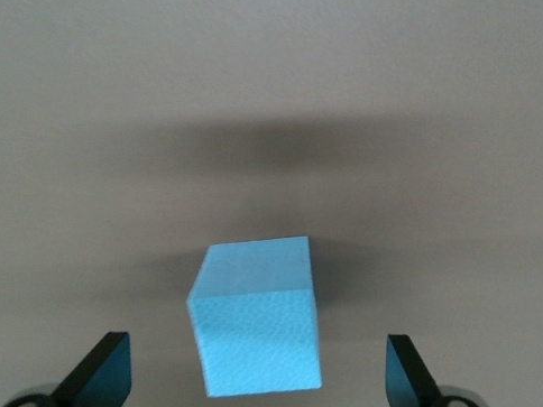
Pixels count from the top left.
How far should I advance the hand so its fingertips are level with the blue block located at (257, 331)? 3.4 cm.
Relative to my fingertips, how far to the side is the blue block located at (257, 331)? 0.3 cm left.
